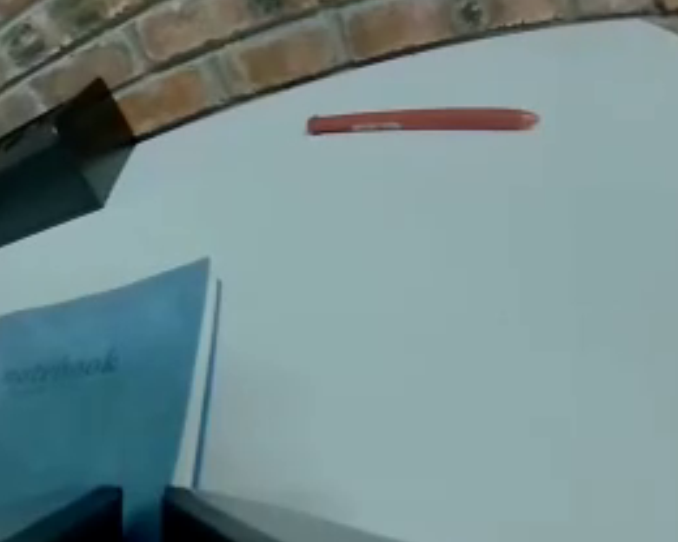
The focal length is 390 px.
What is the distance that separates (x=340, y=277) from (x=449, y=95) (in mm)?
190

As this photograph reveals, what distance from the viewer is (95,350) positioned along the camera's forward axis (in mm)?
134

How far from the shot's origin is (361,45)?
0.372m

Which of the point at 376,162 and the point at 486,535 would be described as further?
the point at 376,162

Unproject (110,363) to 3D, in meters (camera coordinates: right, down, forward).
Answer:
(-0.084, 0.036, 0.131)

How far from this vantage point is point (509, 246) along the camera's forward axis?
17.9 centimetres

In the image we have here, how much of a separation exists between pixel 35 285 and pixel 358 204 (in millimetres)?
215

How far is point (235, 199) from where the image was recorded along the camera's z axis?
0.241 meters

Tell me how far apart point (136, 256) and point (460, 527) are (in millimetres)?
205

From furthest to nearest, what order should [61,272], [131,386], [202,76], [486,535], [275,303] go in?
[202,76]
[61,272]
[275,303]
[131,386]
[486,535]

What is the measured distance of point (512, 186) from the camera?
0.207 meters

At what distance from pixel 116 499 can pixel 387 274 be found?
0.441 feet

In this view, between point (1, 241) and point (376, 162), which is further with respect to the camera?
point (1, 241)

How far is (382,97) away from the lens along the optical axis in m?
0.314

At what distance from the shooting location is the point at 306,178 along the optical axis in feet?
0.797

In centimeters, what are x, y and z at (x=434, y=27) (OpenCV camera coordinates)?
(10.4, -22.4, 37.3)

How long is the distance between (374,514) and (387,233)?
12.3cm

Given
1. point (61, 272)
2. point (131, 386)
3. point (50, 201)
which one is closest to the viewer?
point (131, 386)

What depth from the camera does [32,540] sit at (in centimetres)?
5.1

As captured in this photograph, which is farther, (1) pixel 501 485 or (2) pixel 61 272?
(2) pixel 61 272

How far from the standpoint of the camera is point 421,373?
0.466 feet

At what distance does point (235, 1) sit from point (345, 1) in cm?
9.8

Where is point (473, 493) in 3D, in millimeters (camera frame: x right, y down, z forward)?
(42, 60, 111)
